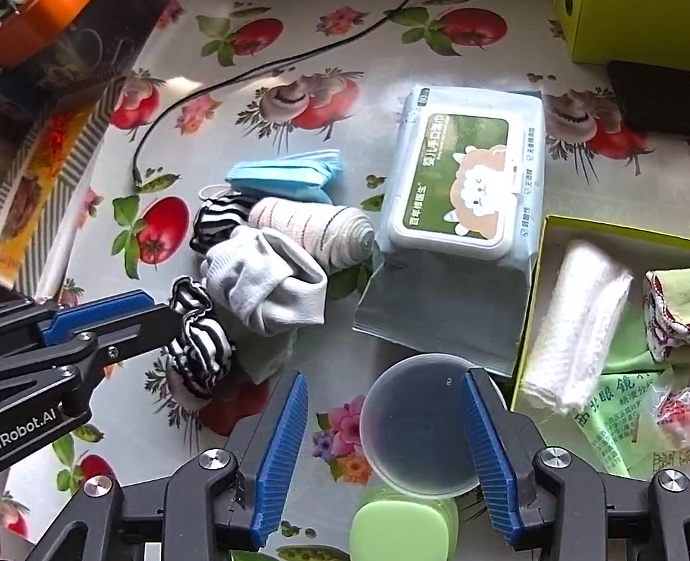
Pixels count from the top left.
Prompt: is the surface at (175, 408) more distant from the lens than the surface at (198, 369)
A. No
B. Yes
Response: B. Yes

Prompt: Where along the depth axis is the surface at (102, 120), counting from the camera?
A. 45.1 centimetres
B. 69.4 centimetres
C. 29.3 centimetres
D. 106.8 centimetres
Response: A. 45.1 centimetres

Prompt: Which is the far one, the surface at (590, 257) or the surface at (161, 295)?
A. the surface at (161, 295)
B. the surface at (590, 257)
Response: A. the surface at (161, 295)

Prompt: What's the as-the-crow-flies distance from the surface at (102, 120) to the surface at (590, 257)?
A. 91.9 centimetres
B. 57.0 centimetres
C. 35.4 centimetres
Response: B. 57.0 centimetres

